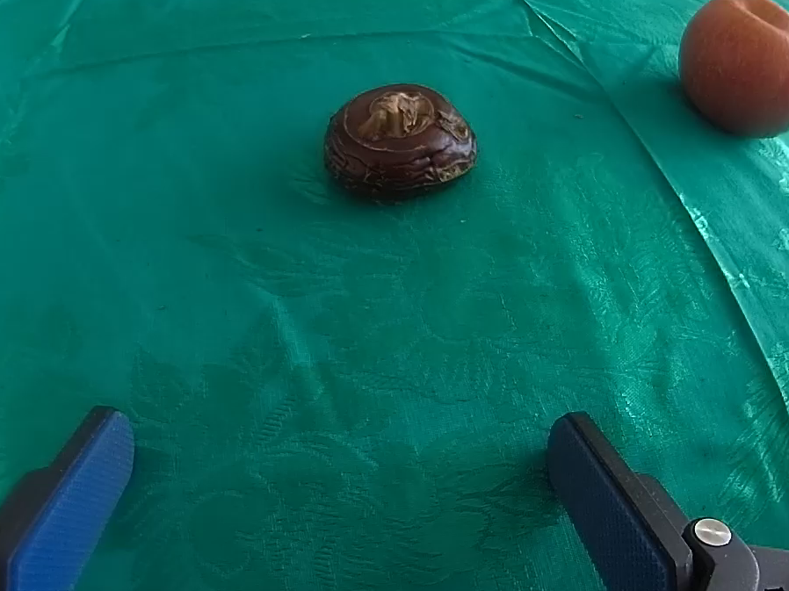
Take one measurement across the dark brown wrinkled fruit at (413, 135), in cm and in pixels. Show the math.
True span ≈ 4.3 cm
Endpoints: (325, 165), (464, 119)
Apparent span = √((464 - 325)² + (165 - 119)²) = 146 px
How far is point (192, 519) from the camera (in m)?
0.10
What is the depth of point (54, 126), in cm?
18.4
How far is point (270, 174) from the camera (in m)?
0.17
